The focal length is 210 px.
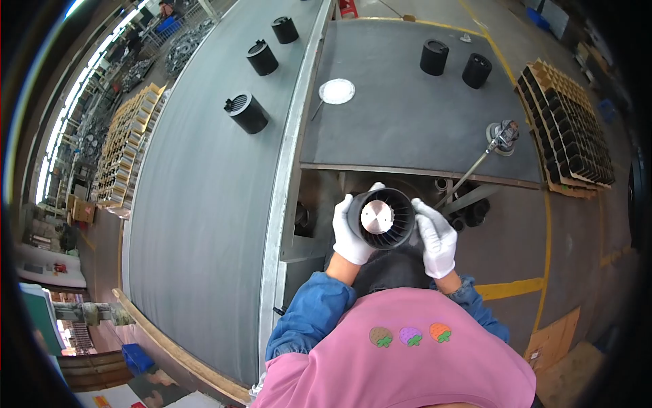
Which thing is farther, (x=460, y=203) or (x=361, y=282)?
(x=460, y=203)

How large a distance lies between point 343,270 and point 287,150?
33.9 centimetres

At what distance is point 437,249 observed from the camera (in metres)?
0.28

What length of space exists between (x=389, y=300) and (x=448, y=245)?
12.2 centimetres

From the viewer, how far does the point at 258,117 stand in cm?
53.2

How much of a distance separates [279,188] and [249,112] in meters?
0.23

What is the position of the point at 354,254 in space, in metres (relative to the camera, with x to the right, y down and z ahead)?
(0.050, 0.099, 0.378)

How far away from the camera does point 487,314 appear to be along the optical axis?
0.884 ft

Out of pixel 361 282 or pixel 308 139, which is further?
pixel 308 139

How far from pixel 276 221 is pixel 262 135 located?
26.5 cm

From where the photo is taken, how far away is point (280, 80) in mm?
619

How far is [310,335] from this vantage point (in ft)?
1.00

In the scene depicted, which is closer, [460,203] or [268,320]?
[268,320]

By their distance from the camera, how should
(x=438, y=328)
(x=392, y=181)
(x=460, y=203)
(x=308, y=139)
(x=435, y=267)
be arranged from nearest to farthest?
(x=438, y=328) < (x=435, y=267) < (x=308, y=139) < (x=460, y=203) < (x=392, y=181)

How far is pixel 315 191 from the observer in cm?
128.2

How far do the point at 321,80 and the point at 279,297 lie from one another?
2.216ft

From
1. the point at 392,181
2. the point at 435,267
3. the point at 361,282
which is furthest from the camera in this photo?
the point at 392,181

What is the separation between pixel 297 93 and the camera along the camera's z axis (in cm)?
58.3

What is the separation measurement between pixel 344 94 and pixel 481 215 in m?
0.89

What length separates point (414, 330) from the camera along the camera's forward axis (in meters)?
0.21

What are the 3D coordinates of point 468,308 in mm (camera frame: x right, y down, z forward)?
(245, 187, 265)

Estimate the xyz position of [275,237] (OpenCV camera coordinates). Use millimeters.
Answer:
(-126, 90, 494)

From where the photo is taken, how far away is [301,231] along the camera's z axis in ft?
3.76
